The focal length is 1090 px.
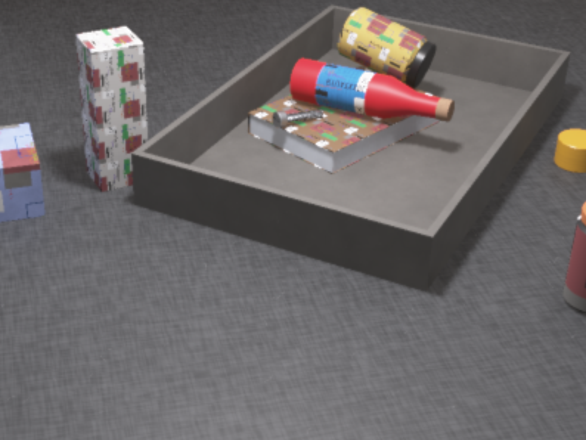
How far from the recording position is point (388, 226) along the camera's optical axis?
48.57 inches

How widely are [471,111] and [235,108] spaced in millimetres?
362

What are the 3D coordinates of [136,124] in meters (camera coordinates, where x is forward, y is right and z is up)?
(1.398, -0.202, 0.123)

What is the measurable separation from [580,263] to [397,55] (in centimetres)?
52.2

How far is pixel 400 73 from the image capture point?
1611 mm

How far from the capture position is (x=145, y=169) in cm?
136.0

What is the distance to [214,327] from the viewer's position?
1.183m

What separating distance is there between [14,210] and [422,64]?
24.93 inches

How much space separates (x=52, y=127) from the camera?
157.7 cm

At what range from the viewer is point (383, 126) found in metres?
1.530

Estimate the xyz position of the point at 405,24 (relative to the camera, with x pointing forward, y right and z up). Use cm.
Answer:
(176.7, 18.0, 31.5)

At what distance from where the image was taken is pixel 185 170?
1332 millimetres

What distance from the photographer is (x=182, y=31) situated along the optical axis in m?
1.903
